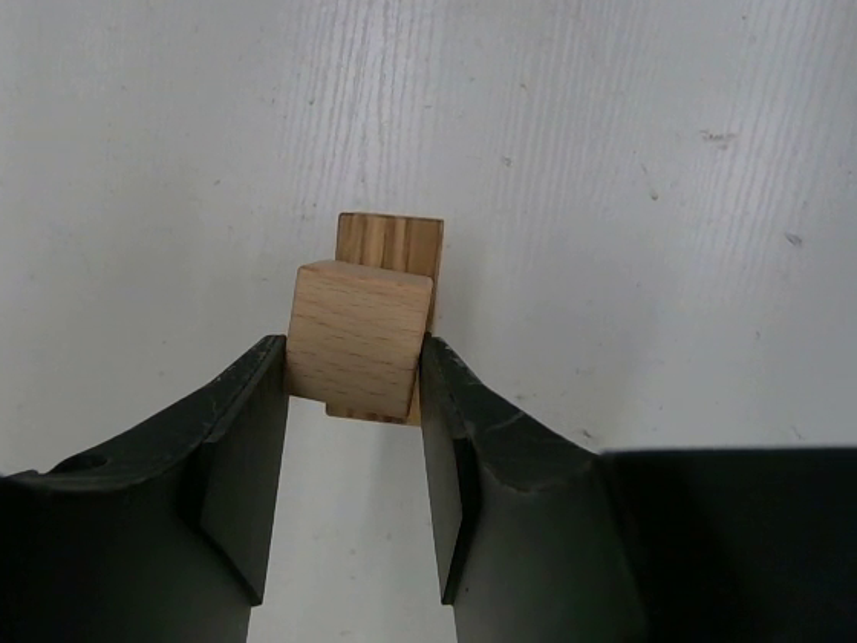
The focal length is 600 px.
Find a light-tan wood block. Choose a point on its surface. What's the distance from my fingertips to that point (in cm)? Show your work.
Where the fingertips would meet: at (351, 349), depth ≈ 14.9 cm
Light-tan wood block: at (358, 320), depth ≈ 13.1 cm
Ahead = object depth - fingertip depth = 13.1 - 14.9 = -1.8 cm
Right of the fingertips ≈ 0.2 cm
Down from the fingertips ≈ -0.8 cm
Total distance = √(ahead² + right² + down²) = √((-1.8)² + 0.2² + (-0.8)²) = 2.0 cm
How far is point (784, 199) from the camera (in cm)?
24.8
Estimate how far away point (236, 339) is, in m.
0.285
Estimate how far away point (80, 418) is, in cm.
30.1
